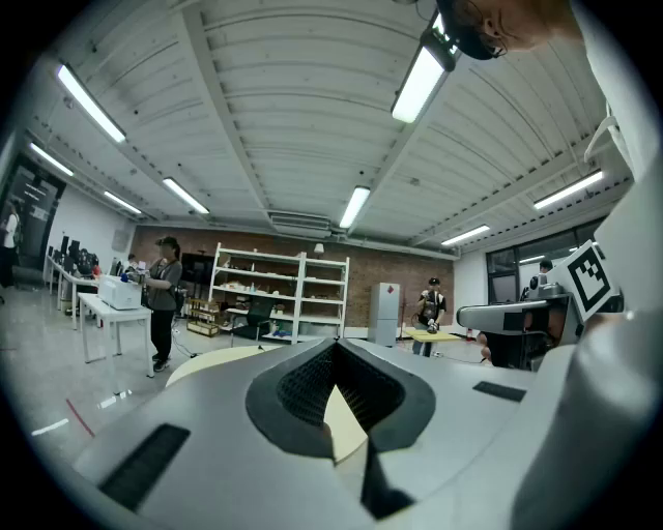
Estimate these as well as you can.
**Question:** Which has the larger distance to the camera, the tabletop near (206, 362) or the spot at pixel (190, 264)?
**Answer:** spot at pixel (190, 264)

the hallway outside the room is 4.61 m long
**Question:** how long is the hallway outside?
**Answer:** 4.61 m

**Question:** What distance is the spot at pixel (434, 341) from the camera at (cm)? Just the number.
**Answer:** 151

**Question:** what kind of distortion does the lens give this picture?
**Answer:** it's a wide fisheye view, with curved lines and dark corners.

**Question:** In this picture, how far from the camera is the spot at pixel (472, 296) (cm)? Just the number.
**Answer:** 363

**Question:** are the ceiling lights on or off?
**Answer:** switched on

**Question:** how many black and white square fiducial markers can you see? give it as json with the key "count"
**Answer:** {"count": 1}

